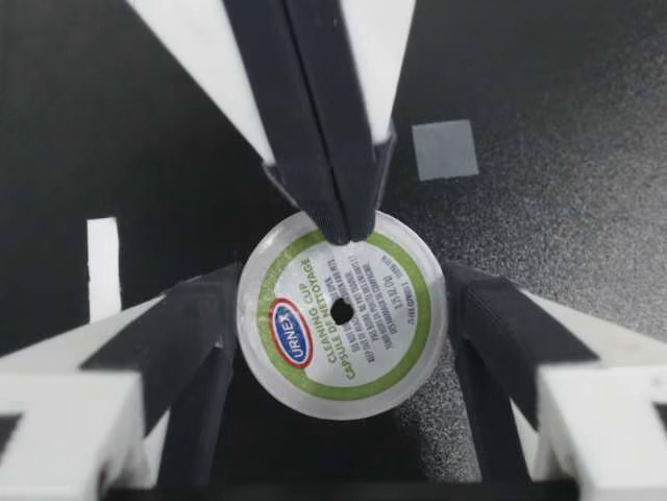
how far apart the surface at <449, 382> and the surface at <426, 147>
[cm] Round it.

7

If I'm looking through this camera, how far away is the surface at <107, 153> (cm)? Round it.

19

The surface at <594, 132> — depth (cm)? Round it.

20

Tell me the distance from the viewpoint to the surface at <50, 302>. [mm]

184

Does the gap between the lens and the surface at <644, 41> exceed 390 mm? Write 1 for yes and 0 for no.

0

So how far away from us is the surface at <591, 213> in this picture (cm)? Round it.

19

